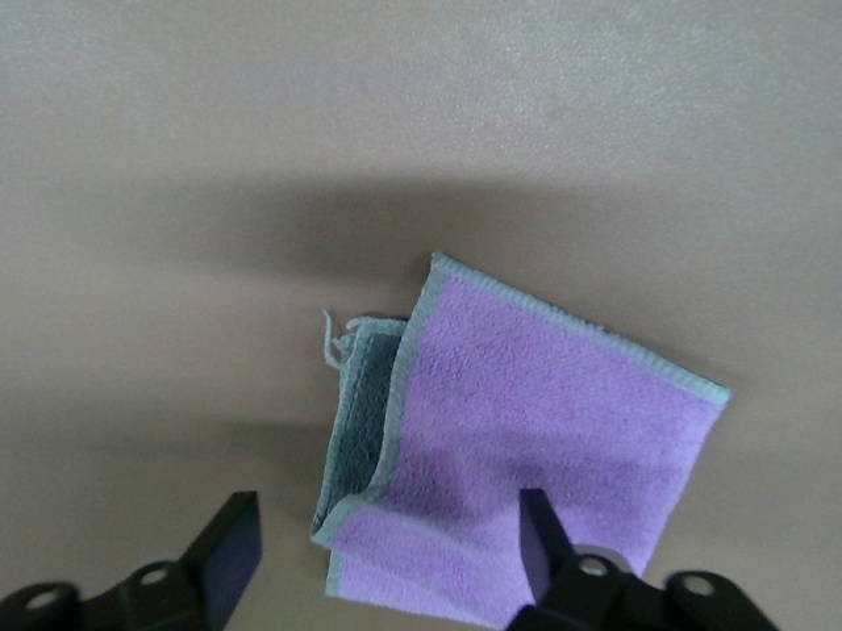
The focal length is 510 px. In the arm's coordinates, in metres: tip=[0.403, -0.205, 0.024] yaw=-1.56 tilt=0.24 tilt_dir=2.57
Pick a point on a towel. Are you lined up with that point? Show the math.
Towel: pixel (475, 401)
Spot straight below the gripper: (396, 483)
Gap right in the picture ≈ 0.026 m
Gap up in the picture ≈ 0.030 m
Picture right, in the arm's axes = (cos(yaw), sin(yaw)) = (cos(-1.56), sin(-1.56)) = (0.011, -1.000)
Picture up, in the arm's axes = (-sin(yaw), cos(yaw)) = (1.000, 0.011)
Move = gap right × picture right + gap up × picture up = 0.026 × (0.011, -1.000) + 0.030 × (1.000, 0.011) = (0.030, -0.026) m
Goal = tip + move = (0.403, -0.205) + (0.030, -0.026) = (0.433, -0.231) m
Distance to move = √(0.030² + (-0.026)²) = 0.040 m
Lined up (within 0.02 m)? 0.040 ≥ 0.02, so no
